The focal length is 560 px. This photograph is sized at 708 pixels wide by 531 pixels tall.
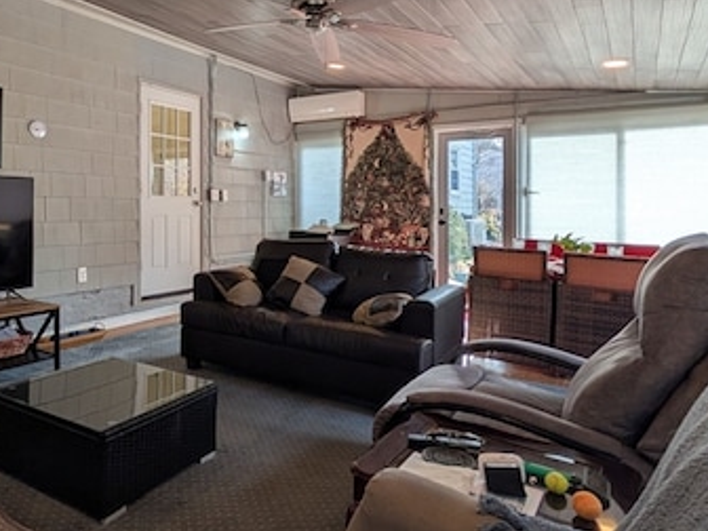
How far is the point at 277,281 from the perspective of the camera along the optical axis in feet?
13.4

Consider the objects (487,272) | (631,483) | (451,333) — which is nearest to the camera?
(631,483)

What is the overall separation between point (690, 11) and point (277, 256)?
2982 mm

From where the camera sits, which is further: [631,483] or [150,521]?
[150,521]

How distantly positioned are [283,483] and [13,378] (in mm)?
2295

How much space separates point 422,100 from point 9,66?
14.7ft

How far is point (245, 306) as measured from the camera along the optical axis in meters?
3.81

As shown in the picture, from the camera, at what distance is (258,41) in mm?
5136

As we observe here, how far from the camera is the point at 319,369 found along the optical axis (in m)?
3.41

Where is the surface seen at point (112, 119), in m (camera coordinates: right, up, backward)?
(-2.21, 1.33, -4.77)

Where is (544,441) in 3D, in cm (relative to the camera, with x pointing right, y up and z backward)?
(56, -54, -181)

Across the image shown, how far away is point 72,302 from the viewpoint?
4497mm

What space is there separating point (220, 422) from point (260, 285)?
1.39 meters

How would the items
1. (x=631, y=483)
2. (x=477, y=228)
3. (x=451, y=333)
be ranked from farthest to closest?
(x=477, y=228) > (x=451, y=333) > (x=631, y=483)

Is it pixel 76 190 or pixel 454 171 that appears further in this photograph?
pixel 454 171

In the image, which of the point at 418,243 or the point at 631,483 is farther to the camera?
the point at 418,243

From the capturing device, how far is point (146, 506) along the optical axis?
6.85 ft

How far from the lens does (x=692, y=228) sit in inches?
224

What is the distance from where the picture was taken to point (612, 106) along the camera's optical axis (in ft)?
19.4

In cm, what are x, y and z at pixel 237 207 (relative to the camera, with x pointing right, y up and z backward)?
(-144, 70, -651)

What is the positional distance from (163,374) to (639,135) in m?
5.17

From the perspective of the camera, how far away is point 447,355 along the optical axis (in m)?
3.56

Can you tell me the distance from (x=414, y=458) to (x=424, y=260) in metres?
2.39
